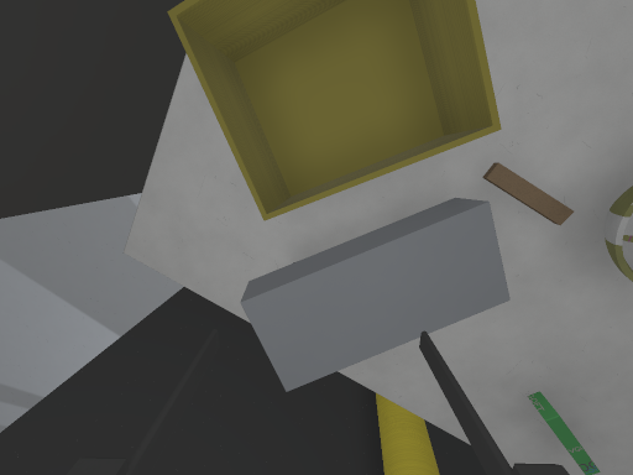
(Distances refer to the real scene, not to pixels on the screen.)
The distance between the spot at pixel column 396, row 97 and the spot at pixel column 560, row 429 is 14.1 in.
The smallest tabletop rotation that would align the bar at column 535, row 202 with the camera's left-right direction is 30°.
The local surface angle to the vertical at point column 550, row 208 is 89°.
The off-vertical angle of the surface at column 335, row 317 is 77°.
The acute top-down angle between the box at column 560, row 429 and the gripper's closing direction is 51°.
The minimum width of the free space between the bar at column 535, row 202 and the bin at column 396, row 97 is 1.7 in.
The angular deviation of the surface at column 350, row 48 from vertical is 90°.
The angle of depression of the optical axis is 71°.
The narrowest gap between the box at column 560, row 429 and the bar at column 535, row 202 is 7.4 in.
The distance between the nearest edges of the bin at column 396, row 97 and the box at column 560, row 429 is 11.4 in.
